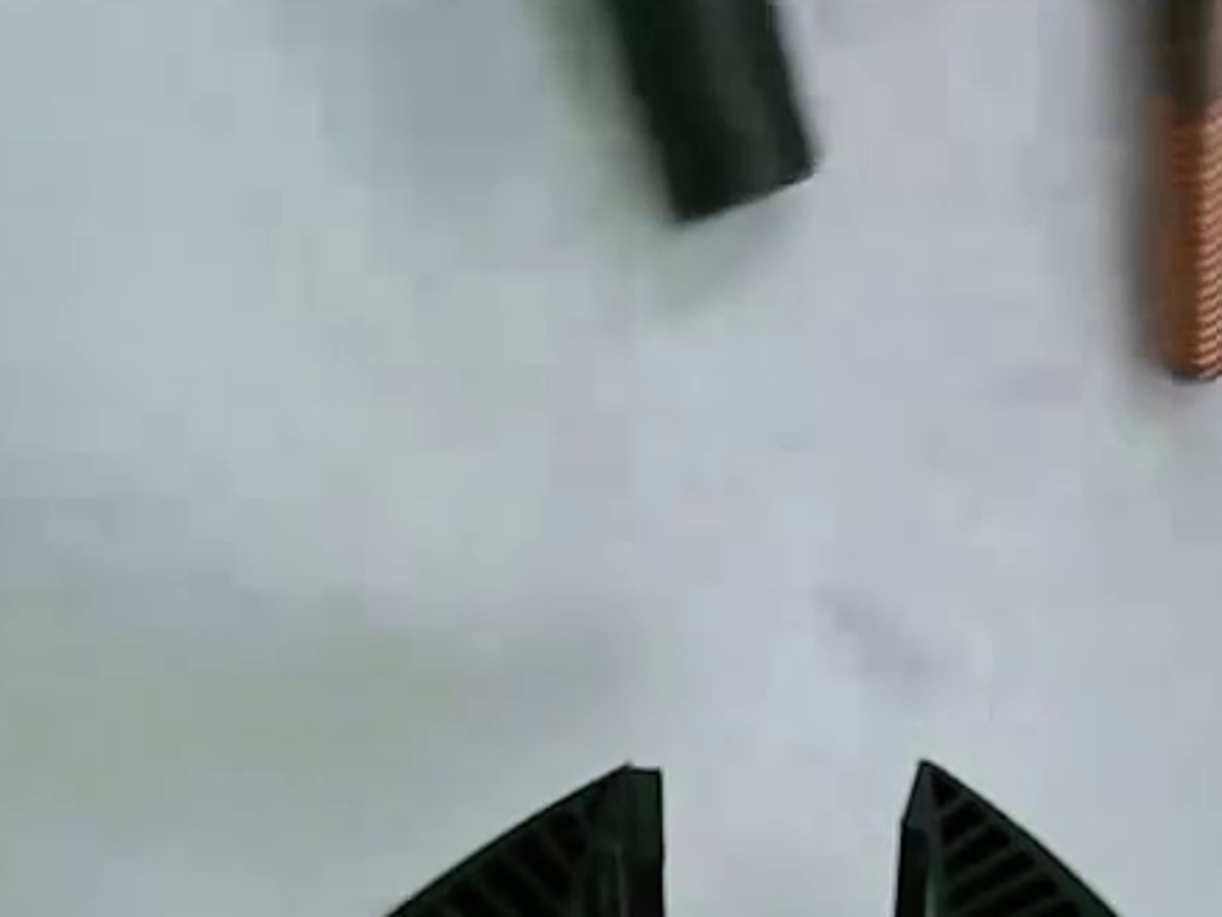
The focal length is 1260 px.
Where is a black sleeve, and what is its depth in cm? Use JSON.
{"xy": [703, 88], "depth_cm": 13.8}
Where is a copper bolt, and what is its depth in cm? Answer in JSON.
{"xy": [1198, 213], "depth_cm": 14.7}
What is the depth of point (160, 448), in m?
0.169
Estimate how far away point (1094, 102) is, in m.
0.150
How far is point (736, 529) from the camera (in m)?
0.167
